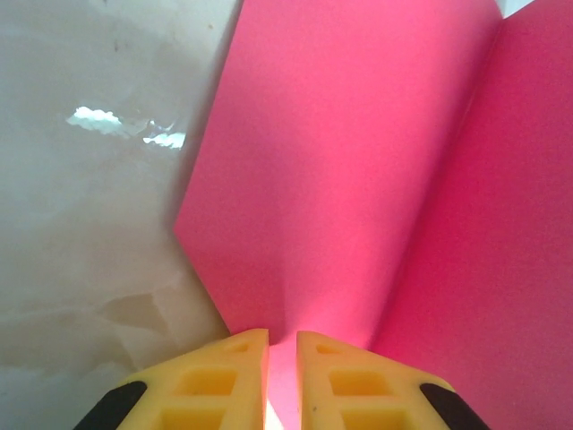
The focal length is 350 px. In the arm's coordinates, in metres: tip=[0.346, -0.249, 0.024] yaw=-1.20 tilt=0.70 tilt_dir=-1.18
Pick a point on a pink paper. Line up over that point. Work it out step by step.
Pink paper: pixel (516, 311)
Spot straight below the gripper: (272, 337)
Offset right in the picture ≈ 0.044 m
Offset up in the picture ≈ 0.013 m
Picture right, in the arm's axes = (cos(yaw), sin(yaw)) = (cos(-1.20), sin(-1.20)) = (0.362, -0.932)
Picture up, in the arm's axes = (-sin(yaw), cos(yaw)) = (0.932, 0.362)
Move = offset right × picture right + offset up × picture up = 0.044 × (0.362, -0.932) + 0.013 × (0.932, 0.362) = (0.028, -0.036) m
Target = tip + move = (0.346, -0.249) + (0.028, -0.036) = (0.374, -0.285) m
Distance to move = √(0.028² + (-0.036)²) = 0.046 m
Lined up already (within 0.02 m)? 0.046 ≥ 0.02, so no
